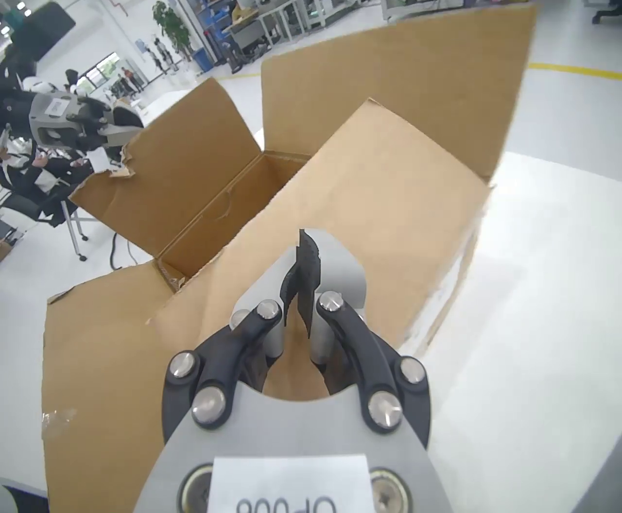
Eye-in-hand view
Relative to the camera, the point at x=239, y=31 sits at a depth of 4.062m.
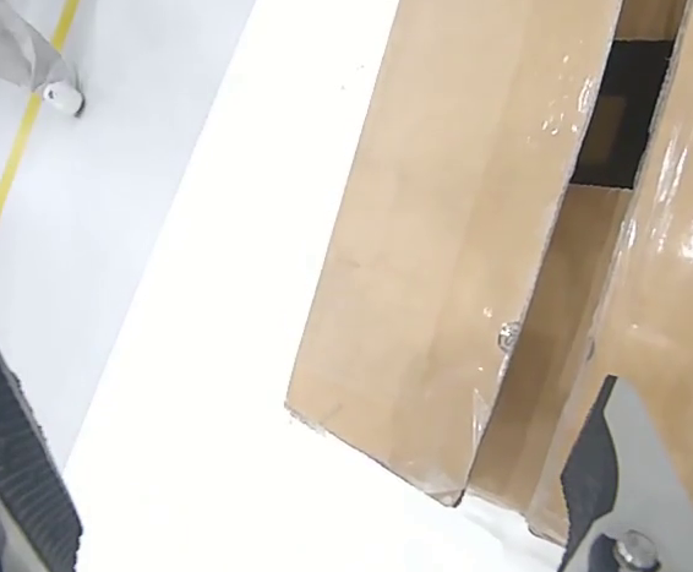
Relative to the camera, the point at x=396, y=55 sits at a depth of 0.273m.
